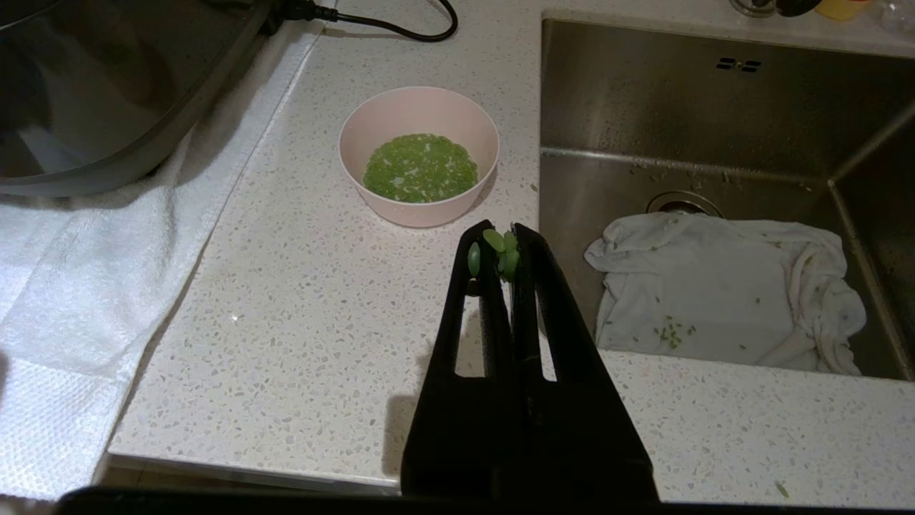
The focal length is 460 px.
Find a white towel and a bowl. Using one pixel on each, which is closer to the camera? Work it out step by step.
White towel: pixel (729, 292), depth ~ 58.6 cm
Bowl: pixel (414, 109), depth ~ 38.6 cm
Comparison: 38.6 < 58.6
Closer to the camera: bowl
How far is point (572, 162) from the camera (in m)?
0.681
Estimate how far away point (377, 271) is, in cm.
34.4
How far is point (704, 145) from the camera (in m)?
0.647
